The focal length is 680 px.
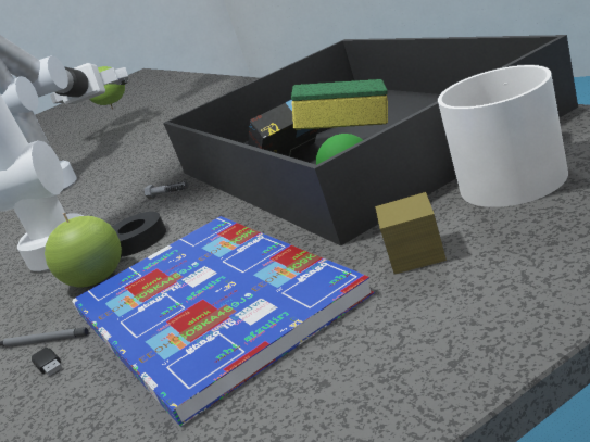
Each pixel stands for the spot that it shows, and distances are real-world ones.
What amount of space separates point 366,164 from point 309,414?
9.69 inches

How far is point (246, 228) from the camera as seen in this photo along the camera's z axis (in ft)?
2.141

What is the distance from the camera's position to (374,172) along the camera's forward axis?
589 mm

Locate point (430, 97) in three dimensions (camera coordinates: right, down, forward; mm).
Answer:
(172, -157, 866)

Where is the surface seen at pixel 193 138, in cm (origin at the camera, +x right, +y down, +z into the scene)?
(-12.1, -9.9, 81.3)

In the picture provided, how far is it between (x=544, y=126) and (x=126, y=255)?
43.7 centimetres

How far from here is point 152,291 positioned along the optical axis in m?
0.595

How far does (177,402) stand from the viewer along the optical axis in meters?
0.437

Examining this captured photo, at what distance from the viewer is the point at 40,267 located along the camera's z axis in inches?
29.93

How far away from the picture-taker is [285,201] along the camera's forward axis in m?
0.653

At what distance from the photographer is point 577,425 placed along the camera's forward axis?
4.822 feet

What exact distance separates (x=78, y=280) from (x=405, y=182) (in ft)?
1.072

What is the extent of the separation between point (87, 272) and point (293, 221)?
8.09 inches

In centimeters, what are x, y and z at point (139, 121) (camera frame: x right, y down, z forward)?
(-30.6, -19.7, 133.9)

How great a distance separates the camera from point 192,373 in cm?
46.1

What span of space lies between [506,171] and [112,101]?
3.122 ft

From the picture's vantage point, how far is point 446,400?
38.2cm
